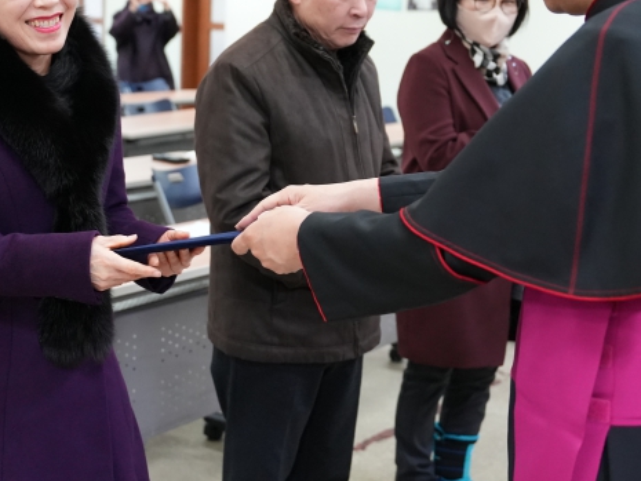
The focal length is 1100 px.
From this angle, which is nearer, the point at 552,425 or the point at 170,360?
the point at 552,425

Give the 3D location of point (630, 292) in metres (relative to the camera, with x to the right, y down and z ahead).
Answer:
(0.33, 0.06, 1.25)

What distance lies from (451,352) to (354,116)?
0.93 meters

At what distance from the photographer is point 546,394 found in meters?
1.38

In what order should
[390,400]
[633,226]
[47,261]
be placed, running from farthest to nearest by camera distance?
[390,400]
[47,261]
[633,226]

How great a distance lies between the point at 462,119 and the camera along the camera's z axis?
3173 mm

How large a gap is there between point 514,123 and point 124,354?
2.31 metres

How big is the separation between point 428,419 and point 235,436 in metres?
1.03

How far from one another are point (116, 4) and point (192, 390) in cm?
1118

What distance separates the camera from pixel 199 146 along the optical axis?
238 cm

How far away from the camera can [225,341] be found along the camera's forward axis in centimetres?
243

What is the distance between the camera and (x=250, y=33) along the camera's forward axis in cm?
246

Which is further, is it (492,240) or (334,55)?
(334,55)

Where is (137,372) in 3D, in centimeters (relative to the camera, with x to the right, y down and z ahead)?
(-58, 42, 345)

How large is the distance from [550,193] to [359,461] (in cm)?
287

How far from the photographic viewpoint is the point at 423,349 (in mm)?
3202

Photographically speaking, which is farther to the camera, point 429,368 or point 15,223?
point 429,368

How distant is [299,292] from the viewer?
237cm

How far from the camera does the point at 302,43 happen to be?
2420mm

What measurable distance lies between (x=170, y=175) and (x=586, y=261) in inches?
116

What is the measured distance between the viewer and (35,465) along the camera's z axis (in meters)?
1.82

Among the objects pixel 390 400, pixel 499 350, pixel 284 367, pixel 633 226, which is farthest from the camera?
pixel 390 400

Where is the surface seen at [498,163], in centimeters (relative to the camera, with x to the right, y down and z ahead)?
(20, -9, 129)
